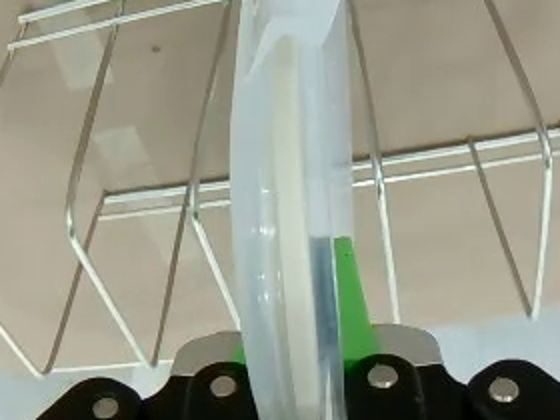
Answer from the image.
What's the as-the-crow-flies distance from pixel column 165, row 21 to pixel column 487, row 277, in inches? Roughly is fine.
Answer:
approx 7 in
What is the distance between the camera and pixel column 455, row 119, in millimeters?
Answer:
Somewhere near 262 mm.
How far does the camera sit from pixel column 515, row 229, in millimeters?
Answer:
Its depth is about 305 mm.
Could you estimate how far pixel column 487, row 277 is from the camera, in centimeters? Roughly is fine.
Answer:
Pixel column 487, row 277 sits about 33 cm away.
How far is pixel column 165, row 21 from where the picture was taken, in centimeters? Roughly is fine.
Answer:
Looks like 24 cm.
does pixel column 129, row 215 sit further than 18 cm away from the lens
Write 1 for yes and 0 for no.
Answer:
1
